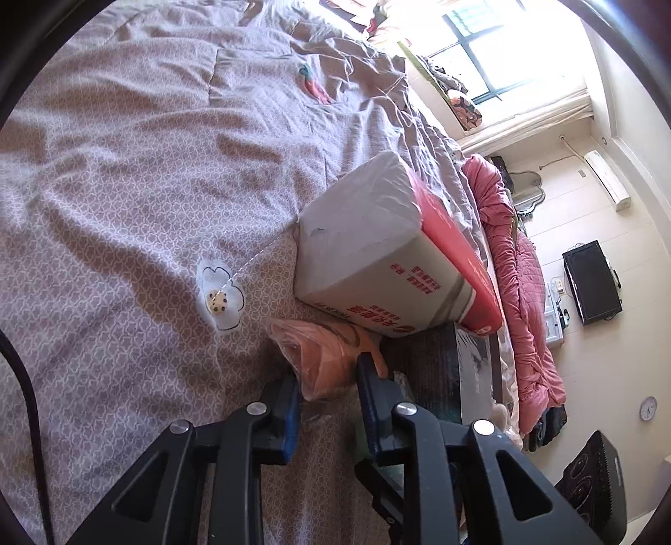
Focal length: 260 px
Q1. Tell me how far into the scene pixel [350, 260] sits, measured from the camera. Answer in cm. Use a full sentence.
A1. From the look of it, pixel [350, 260] is 12.5 cm from the camera.

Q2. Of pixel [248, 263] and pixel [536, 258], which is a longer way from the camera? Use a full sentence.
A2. Out of pixel [248, 263] and pixel [536, 258], the one further from the camera is pixel [536, 258].

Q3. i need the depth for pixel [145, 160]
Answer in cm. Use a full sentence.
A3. Relative to the camera, pixel [145, 160] sits at a depth of 8.7 cm.

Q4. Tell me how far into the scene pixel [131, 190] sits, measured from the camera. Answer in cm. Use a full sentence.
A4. The z-distance from the camera to pixel [131, 190] is 8.0 cm.

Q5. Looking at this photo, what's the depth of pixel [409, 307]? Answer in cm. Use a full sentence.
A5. Pixel [409, 307] lies at roughly 14.9 cm from the camera.

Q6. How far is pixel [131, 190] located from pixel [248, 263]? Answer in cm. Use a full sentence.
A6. Taking depth into account, pixel [131, 190] and pixel [248, 263] are 7.0 cm apart.

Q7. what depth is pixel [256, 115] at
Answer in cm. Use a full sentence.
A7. The distance between the lens and pixel [256, 115] is 14.7 cm.

